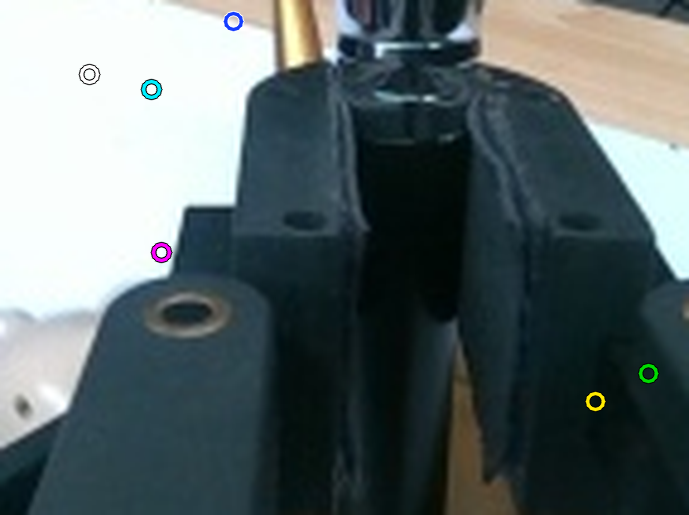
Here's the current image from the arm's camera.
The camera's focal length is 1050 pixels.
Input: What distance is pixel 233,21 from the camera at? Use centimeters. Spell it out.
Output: Thirty-seven centimetres
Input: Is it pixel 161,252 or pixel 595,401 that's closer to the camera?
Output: Pixel 595,401
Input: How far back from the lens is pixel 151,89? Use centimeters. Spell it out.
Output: Thirty-four centimetres
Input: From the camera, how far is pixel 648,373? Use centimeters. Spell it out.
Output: Seven centimetres
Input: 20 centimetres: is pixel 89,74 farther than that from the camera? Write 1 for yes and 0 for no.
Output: 1
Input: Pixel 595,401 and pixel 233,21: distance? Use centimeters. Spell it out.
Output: Thirty-one centimetres
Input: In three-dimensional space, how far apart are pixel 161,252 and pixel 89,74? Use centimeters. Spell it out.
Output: Ten centimetres
